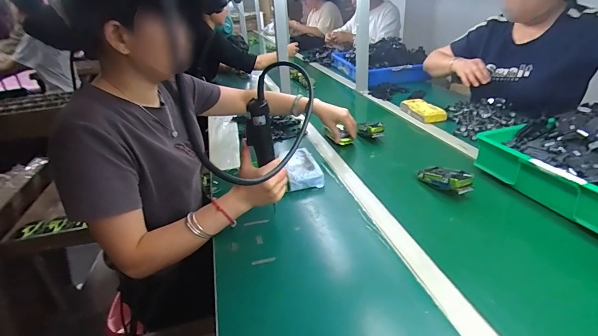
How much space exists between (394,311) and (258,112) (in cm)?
36.5

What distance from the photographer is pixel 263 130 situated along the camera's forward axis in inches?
23.09

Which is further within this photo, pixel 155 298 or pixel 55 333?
pixel 55 333

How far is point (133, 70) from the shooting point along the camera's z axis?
1.996ft

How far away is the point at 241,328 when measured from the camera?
457 mm

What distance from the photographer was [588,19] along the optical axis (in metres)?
0.98

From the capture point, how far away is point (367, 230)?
61.3cm

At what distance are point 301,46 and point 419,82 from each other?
129.1 centimetres

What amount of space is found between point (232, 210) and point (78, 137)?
28.0cm

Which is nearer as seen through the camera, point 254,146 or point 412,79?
point 254,146

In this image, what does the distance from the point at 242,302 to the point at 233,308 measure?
0.65 inches

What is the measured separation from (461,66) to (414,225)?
0.74m

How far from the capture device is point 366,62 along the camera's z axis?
1401 millimetres

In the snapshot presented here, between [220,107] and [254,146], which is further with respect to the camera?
[220,107]

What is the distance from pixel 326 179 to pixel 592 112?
0.64 m

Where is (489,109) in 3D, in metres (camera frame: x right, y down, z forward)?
(0.585, -0.180, 1.025)

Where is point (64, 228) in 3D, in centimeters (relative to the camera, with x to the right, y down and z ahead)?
(-74.0, 19.1, 105.6)

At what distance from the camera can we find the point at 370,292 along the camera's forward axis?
1.628 ft

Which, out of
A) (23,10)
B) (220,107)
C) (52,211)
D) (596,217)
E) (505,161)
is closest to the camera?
(596,217)

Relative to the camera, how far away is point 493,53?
1.17 metres

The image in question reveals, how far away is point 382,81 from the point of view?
4.799 ft

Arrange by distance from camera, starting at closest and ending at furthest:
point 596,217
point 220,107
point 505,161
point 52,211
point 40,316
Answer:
point 596,217 < point 505,161 < point 220,107 < point 52,211 < point 40,316

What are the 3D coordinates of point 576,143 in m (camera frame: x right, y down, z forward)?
(0.558, -0.048, 0.673)
